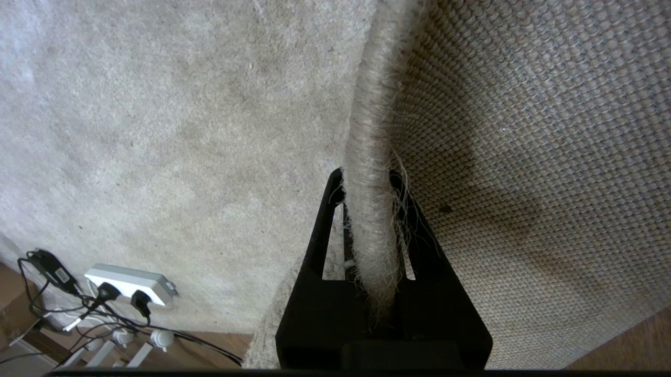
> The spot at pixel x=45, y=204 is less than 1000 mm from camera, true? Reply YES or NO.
YES.
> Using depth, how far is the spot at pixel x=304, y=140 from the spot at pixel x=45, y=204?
555 mm.
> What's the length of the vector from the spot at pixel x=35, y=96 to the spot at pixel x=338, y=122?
378 mm.
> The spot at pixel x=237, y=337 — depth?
680 mm.
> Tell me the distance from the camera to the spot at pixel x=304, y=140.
301 mm.
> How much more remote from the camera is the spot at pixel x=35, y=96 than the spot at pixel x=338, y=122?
116 mm.
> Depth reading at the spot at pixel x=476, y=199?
192 mm.
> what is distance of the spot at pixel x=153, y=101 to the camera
333 mm.
